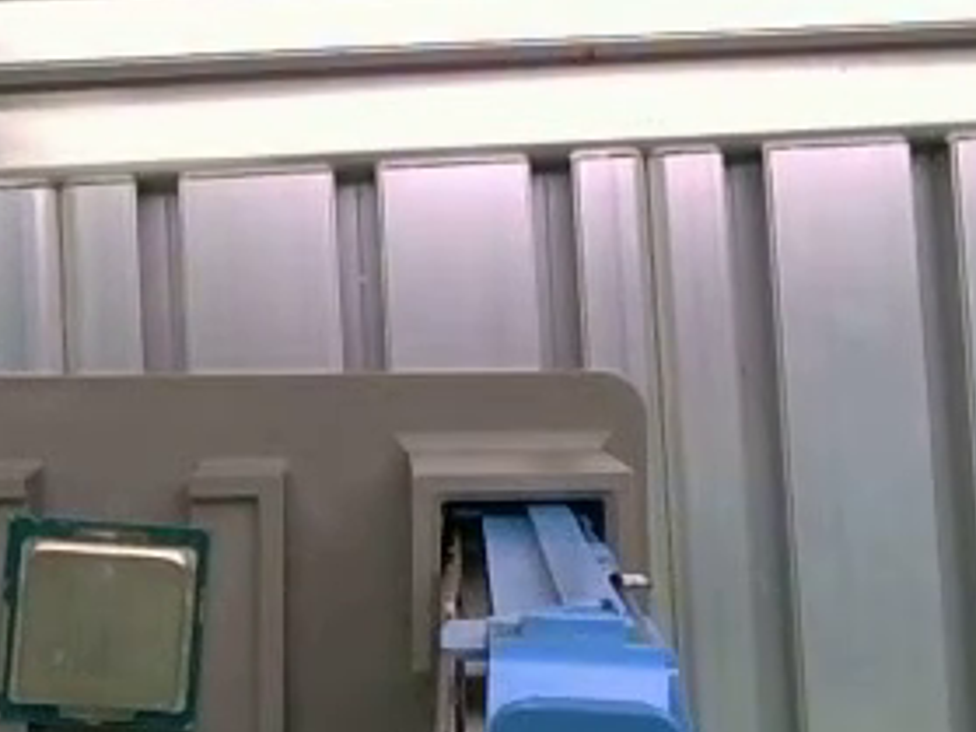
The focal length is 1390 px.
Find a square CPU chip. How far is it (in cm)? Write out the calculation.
Position in the image: (99, 593)
Edge pixels: (93, 725), (108, 522)
Size in pixels = sqrt((108 - 93)**2 + (725 - 522)**2) = 204 px
Physical size ~ 3.6 cm
Depth = focal length * physical size / size in pixels = 1390 * 3.6 / 204 = 24.5 cm
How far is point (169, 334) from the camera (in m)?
0.28
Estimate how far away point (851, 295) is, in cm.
28.5
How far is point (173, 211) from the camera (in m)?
0.28
